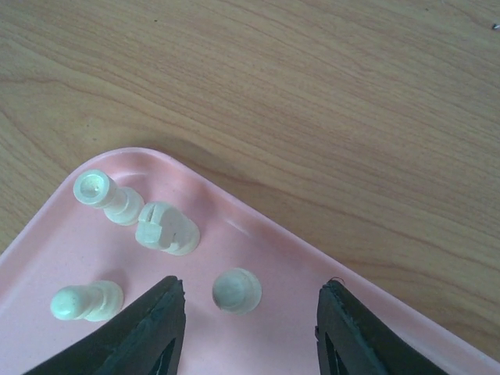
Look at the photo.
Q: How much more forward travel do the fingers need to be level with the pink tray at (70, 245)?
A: Something like 3.6cm.
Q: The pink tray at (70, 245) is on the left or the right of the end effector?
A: Left, as far as I can tell.
